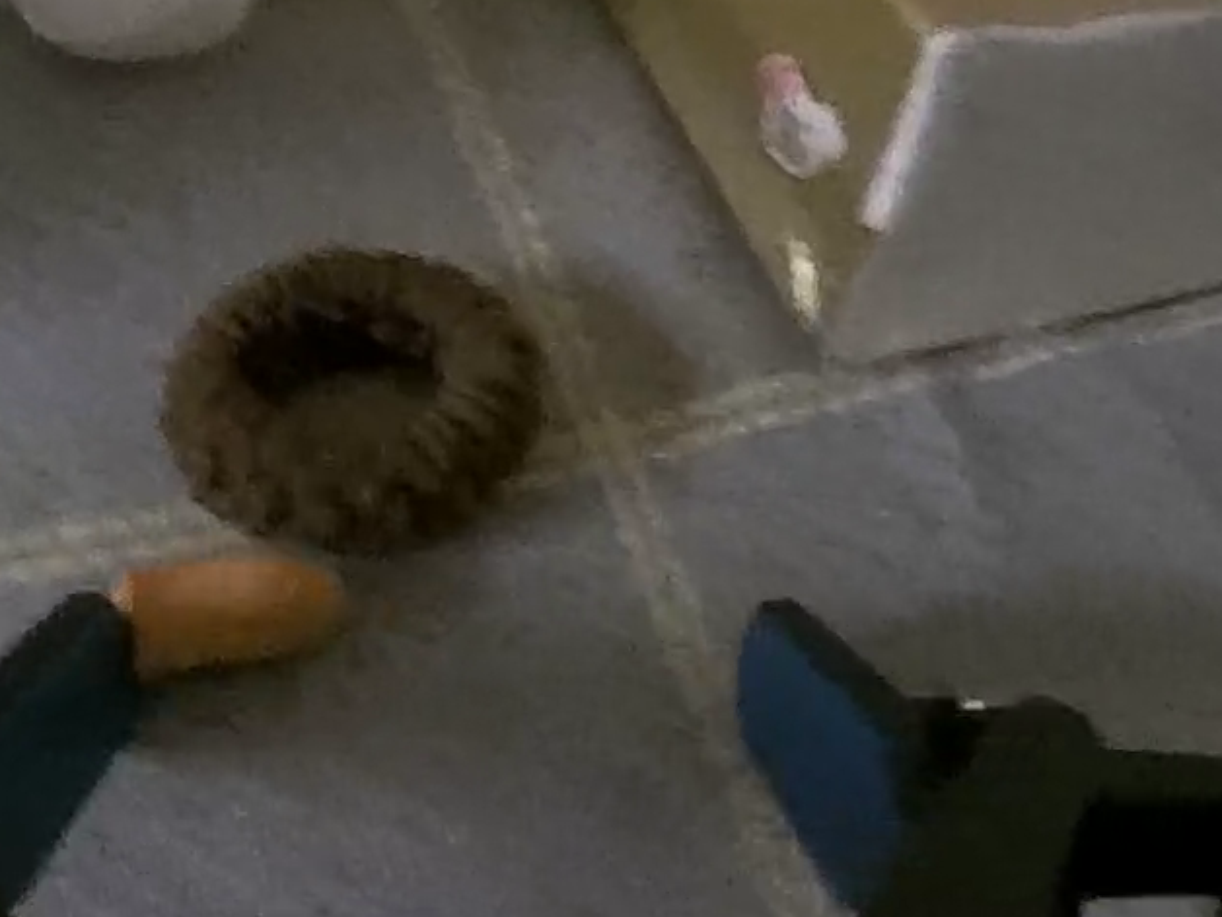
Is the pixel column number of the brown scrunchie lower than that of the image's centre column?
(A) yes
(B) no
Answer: A
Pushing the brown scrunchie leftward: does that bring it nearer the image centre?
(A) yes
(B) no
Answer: B
